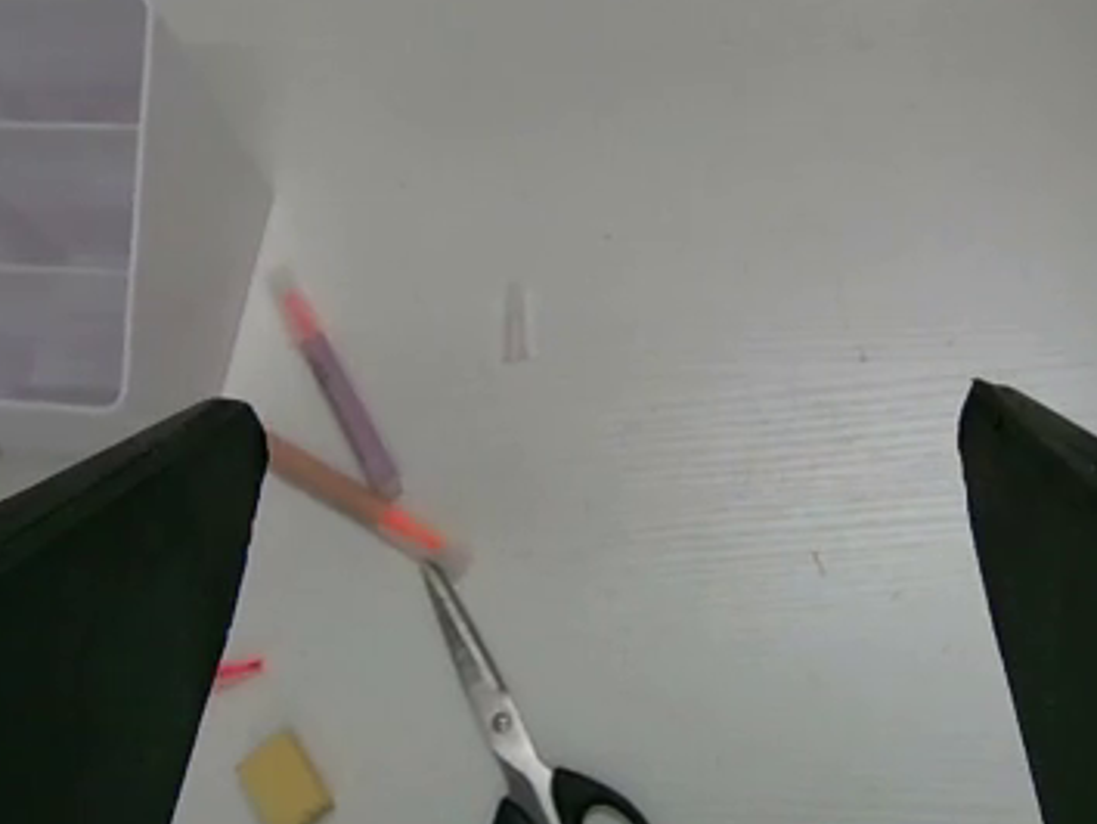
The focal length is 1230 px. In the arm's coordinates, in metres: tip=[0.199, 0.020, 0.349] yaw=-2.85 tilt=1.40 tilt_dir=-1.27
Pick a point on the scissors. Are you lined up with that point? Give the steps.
Scissors: pixel (537, 813)
Going straight down, the gripper lands at: (743, 776)
Gap right in the picture ≈ -0.073 m
Gap up in the picture ≈ -0.010 m
Picture right, in the arm's axes = (cos(yaw), sin(yaw)) = (cos(-2.85), sin(-2.85)) = (-0.958, -0.287)
Picture up, in the arm's axes = (-sin(yaw), cos(yaw)) = (0.287, -0.958)
Move = gap right × picture right + gap up × picture up = -0.073 × (-0.958, -0.287) + (-0.010) × (0.287, -0.958) = (0.067, 0.031) m
New position = tip + move = (0.199, 0.020) + (0.067, 0.031) = (0.266, 0.051) m
Length of the move = √(0.067² + 0.031²) = 0.074 m
Lined up (within 0.02 m)? 0.074 ≥ 0.02, so no
